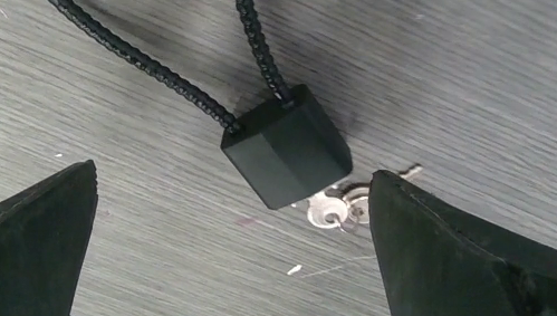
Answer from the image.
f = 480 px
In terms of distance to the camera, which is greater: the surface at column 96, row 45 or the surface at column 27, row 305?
the surface at column 96, row 45
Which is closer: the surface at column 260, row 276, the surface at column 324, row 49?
the surface at column 324, row 49
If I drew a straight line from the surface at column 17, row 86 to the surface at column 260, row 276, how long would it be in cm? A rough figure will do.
13 centimeters
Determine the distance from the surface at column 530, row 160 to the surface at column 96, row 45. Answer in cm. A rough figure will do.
16 centimeters
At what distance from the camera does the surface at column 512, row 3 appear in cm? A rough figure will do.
14 centimeters
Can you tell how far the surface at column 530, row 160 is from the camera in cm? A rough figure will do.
18 centimeters
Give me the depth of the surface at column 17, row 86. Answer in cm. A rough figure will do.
17 centimeters
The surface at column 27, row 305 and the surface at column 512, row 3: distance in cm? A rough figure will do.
15 centimeters
